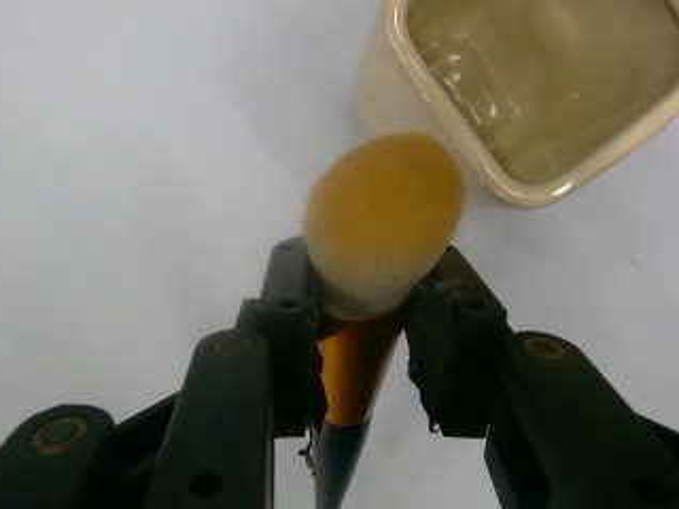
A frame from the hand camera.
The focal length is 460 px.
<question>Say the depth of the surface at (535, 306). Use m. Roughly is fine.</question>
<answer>approx. 0.26 meters</answer>
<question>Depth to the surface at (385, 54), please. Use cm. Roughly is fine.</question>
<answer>approx. 14 centimeters</answer>
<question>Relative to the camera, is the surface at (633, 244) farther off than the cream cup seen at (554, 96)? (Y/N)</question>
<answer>Y</answer>
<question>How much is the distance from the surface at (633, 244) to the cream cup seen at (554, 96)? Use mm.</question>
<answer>approx. 99 millimeters</answer>
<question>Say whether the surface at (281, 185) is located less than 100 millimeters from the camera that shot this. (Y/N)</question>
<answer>N</answer>
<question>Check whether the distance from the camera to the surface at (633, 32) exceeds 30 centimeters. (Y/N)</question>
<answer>N</answer>
